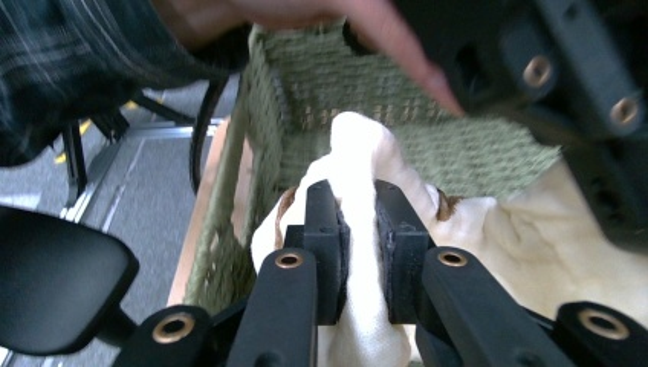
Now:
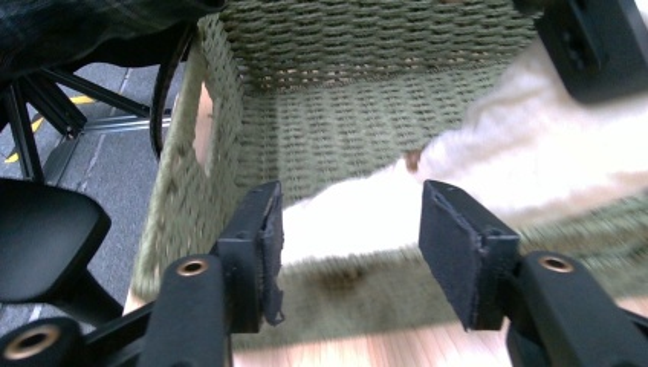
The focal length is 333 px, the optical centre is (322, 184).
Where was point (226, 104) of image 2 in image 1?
[266, 154]
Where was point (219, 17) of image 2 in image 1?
[265, 60]
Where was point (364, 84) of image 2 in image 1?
[412, 130]
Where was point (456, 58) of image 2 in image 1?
hidden
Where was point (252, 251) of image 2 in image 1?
on the gripper
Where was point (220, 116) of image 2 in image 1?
[260, 171]
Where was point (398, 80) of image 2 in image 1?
[450, 127]
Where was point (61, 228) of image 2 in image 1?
[92, 276]
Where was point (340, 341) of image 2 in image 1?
out of view
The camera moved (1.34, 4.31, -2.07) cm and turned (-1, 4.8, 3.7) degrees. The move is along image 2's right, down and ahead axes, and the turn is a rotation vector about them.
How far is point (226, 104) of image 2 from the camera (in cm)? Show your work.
Match in image 1: (266, 154)
Lens distortion: small
Corrected for the turn = (266, 154) rotated by (1, -4.8, -3.7) degrees = (235, 152)
Disparity in y = 152 - 104 = 48 px
Pixels from centre = 152 - 184 = -32 px
Depth = (focal length * move down - pixels from centre * move ahead) / disparity = (333 * 4.31 - (-32) * (-2.07)) / 48 = (1435.23 - 66.24) / 48 = 1368.99 / 48 = 28.5 cm
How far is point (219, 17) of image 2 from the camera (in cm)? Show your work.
Match in image 1: (265, 60)
Lens distortion: small
Corrected for the turn = (265, 60) rotated by (1, -4.8, -3.7) degrees = (227, 56)
Disparity in y = 56 - 17 = 39 px
Pixels from centre = 56 - 184 = -128 px
Depth = (focal length * move down - pixels from centre * move ahead) / disparity = (333 * 4.31 - (-128) * (-2.07)) / 39 = (1435.23 - 264.96) / 39 = 1170.27 / 39 = 30.0 cm
